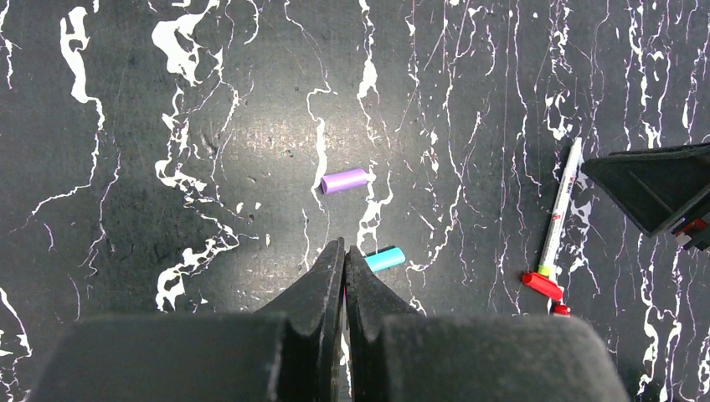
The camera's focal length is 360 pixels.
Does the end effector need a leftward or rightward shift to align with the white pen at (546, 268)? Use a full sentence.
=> The side of the gripper that the white pen at (546, 268) is on is the right.
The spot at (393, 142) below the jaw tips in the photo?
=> No.
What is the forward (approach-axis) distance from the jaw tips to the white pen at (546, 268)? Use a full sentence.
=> The gripper's remaining advance to be level with the white pen at (546, 268) is 8 cm.
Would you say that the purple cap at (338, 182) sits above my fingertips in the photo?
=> Yes.
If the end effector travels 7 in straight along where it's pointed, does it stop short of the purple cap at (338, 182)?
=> no
